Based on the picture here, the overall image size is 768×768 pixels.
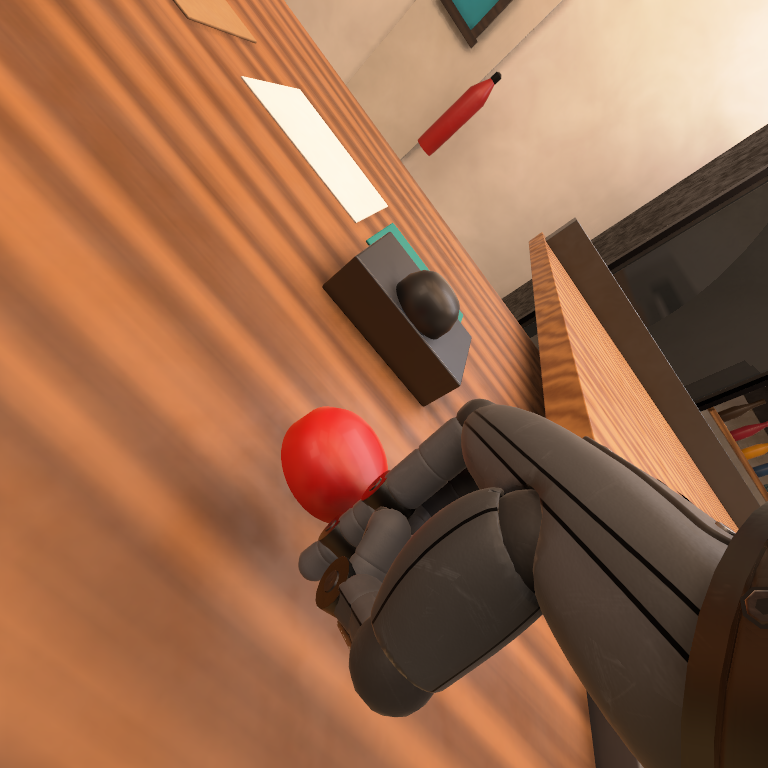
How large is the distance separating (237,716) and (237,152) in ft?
1.172

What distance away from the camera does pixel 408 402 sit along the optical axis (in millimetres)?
345

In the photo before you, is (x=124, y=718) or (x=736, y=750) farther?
(x=124, y=718)

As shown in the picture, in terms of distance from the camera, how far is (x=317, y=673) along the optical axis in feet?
0.581

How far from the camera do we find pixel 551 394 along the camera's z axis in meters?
0.550

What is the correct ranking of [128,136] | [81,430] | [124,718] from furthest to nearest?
[128,136] → [81,430] → [124,718]

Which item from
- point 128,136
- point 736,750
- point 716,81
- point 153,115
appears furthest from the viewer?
point 716,81

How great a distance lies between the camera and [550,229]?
2788mm

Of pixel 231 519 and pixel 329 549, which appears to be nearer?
pixel 329 549

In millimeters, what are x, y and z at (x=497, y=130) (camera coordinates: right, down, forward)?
(697, -1557, 2602)

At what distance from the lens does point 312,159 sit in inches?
17.14

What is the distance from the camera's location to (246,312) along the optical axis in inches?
9.91

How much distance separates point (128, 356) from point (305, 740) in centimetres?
16.9

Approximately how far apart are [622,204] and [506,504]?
3.133 meters

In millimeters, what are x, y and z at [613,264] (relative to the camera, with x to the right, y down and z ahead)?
(1076, -560, 1986)

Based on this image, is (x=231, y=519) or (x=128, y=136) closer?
(x=231, y=519)

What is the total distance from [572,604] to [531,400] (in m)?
0.591

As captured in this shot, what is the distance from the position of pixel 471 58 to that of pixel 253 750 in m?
3.096

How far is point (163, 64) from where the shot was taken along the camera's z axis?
1.033ft

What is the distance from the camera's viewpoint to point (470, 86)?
250.7 centimetres

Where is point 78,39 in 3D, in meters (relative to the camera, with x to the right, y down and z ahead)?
(-0.185, -0.209, 0.257)

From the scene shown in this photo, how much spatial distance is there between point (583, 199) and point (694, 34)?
87.0cm

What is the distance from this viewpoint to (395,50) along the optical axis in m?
2.519
